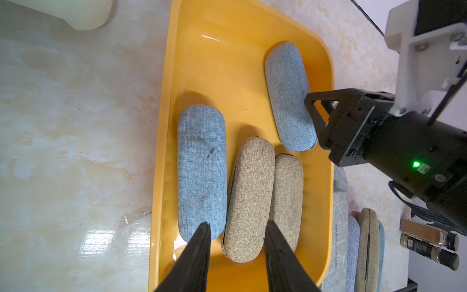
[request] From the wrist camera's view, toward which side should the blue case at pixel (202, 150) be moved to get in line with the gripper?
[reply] Right
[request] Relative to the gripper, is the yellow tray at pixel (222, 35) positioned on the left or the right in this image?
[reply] Left
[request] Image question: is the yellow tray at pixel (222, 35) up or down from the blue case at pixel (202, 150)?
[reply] Up
